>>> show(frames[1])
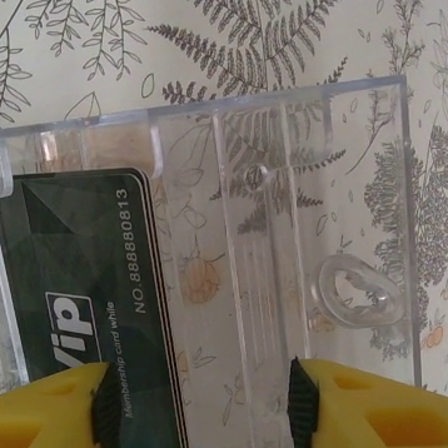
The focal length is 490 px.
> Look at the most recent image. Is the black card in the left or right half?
left
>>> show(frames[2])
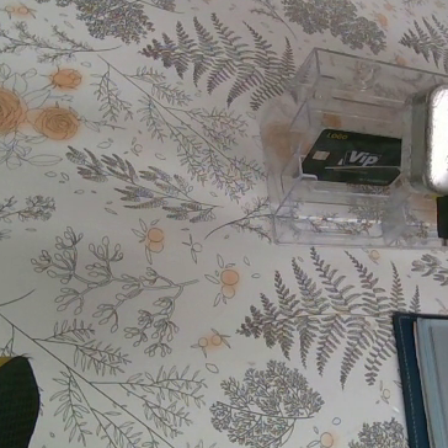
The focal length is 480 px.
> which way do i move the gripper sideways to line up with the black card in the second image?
right
